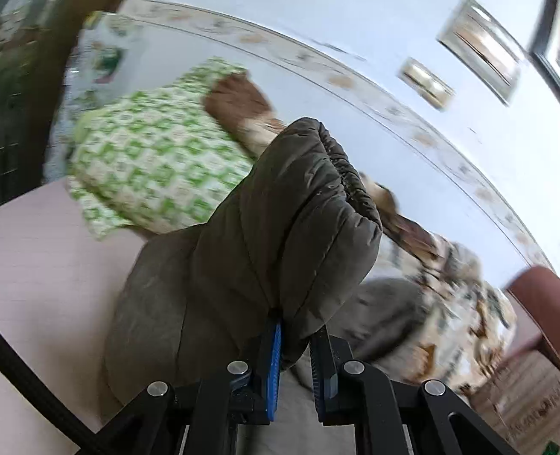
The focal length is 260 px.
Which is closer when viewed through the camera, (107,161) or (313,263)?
(313,263)

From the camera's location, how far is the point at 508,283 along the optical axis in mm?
779

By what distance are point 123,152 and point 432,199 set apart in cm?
83.5

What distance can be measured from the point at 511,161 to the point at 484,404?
0.850 m

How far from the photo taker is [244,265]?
0.428 ft

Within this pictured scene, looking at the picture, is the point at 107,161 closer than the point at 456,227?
Yes

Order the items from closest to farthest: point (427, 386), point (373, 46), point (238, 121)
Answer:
1. point (427, 386)
2. point (238, 121)
3. point (373, 46)

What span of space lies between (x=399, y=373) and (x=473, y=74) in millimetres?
899

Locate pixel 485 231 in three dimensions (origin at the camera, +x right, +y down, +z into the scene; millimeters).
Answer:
(730, 1, 732)

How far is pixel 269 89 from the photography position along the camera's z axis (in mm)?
683

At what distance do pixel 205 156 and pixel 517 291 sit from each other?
46.79 inches

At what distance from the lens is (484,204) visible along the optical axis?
704mm

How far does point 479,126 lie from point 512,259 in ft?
1.819

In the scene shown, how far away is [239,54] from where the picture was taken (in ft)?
2.148

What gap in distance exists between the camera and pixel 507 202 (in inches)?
26.95

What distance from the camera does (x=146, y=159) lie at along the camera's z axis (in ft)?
1.387

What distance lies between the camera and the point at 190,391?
6.4 cm

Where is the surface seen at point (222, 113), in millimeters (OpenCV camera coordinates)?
(-124, -242, 514)

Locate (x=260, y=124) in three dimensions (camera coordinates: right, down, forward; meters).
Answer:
(-0.042, -0.208, 0.504)

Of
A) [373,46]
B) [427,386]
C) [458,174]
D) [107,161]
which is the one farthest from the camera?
[458,174]

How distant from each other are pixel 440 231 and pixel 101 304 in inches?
36.52

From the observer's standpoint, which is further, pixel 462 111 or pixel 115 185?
pixel 462 111

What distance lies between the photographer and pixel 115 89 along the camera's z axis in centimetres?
64.0
